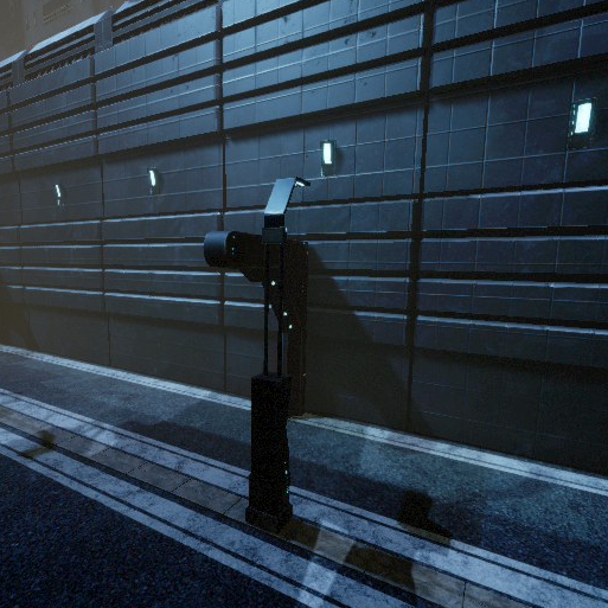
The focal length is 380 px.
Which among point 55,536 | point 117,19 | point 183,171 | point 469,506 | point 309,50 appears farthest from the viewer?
point 117,19

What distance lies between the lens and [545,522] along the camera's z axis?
6542 mm

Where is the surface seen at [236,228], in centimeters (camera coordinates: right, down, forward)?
(-210, -231, 1166)

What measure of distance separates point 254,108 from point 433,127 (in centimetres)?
507

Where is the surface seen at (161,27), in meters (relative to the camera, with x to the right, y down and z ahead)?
(-4.63, -8.90, 12.40)

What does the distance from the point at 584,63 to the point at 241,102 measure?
26.8ft

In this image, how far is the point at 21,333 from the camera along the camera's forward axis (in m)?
18.3

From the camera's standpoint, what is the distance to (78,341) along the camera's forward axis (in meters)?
16.2

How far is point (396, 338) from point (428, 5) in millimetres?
7695

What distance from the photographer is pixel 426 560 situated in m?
5.58

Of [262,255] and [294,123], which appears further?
[294,123]

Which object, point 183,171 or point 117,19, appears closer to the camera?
point 183,171

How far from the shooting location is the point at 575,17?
308 inches

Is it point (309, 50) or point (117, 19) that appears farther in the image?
point (117, 19)

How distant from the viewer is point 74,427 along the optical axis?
9589mm

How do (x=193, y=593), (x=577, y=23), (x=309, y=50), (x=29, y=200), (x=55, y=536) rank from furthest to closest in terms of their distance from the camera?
(x=29, y=200) > (x=309, y=50) > (x=577, y=23) > (x=55, y=536) > (x=193, y=593)

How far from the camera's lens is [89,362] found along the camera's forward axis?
52.7ft

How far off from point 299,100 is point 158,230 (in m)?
6.39

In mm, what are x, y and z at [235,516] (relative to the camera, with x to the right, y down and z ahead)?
(-1183, 3626, 6299)

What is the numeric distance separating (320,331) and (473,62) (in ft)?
23.3

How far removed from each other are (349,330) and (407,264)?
226 centimetres

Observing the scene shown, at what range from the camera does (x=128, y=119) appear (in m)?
13.4

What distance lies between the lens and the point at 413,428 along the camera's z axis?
987cm
